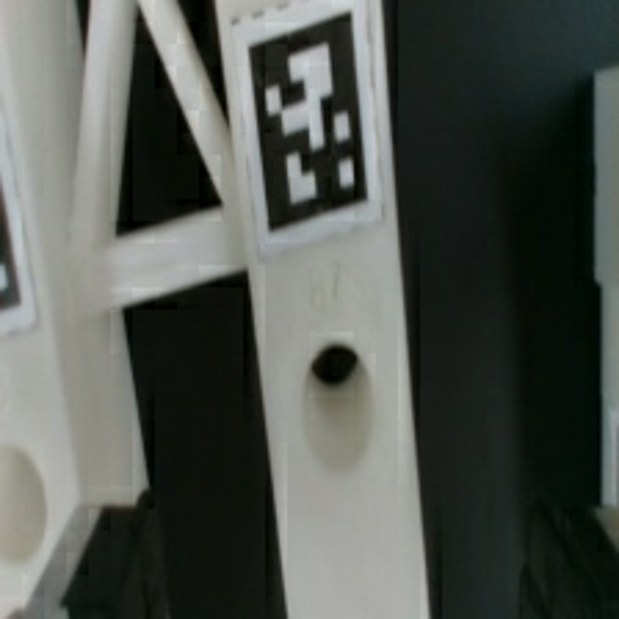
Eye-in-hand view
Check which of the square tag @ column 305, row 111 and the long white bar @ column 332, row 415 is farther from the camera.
the long white bar
